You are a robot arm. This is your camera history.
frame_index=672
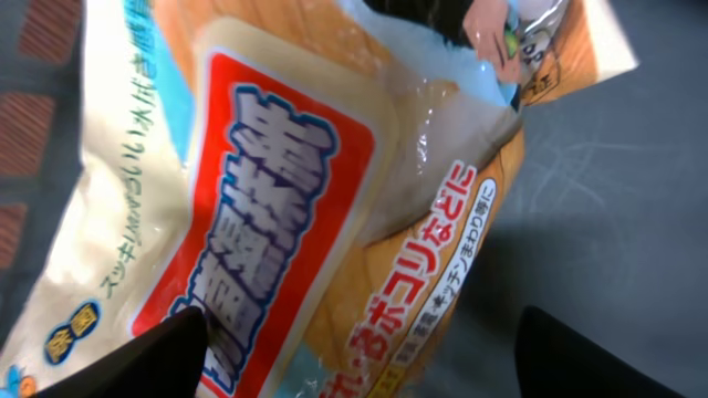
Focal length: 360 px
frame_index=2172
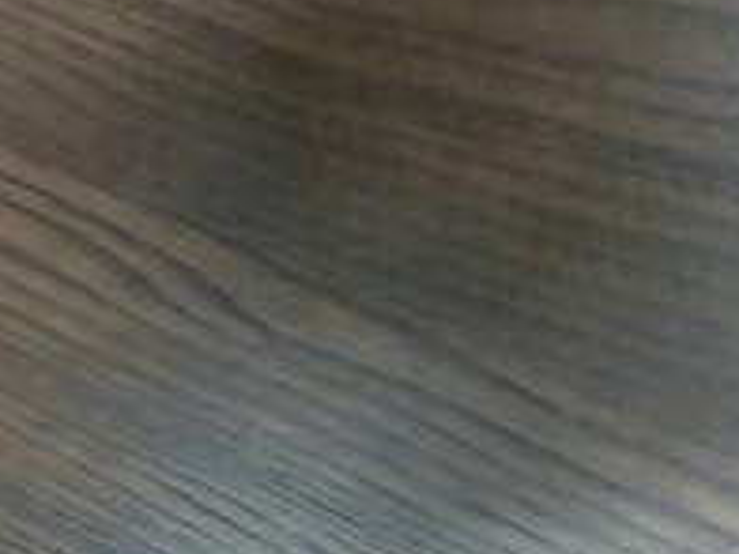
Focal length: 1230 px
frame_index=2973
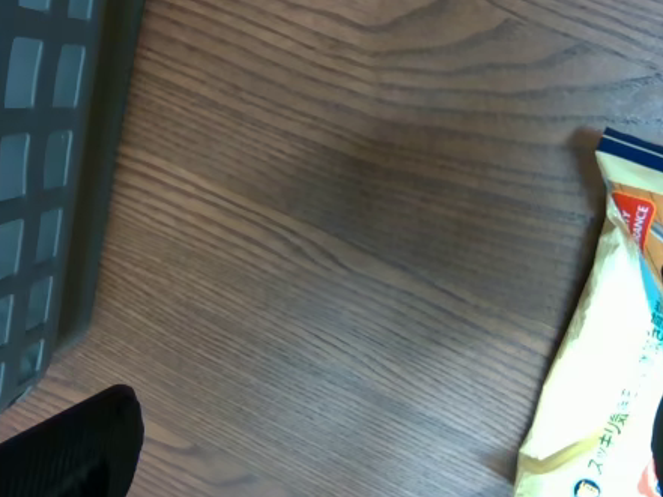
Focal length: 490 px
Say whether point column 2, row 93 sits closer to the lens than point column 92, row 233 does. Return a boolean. True
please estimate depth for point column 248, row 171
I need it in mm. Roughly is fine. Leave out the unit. 256
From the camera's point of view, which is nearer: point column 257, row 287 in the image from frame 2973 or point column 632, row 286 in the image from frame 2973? point column 632, row 286 in the image from frame 2973
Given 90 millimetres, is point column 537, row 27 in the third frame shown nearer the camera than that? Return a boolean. False
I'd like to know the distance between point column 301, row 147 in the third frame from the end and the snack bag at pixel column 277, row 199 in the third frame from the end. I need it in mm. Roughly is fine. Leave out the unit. 13
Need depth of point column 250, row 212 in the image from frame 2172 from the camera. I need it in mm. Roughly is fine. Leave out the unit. 244
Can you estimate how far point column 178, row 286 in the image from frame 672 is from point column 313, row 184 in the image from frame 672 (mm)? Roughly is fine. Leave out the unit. 51
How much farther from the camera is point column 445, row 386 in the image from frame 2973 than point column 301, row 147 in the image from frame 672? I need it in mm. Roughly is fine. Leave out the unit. 171
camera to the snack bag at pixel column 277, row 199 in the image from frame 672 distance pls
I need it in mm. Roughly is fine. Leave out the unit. 81
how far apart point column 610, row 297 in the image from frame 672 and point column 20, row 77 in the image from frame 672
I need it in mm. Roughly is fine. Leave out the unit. 171
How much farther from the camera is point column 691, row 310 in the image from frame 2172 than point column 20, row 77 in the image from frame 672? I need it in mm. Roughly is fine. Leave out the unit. 137
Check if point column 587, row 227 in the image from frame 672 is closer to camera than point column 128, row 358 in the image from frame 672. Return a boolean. False
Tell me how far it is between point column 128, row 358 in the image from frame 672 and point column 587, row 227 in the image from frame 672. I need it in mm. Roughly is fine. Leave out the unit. 113
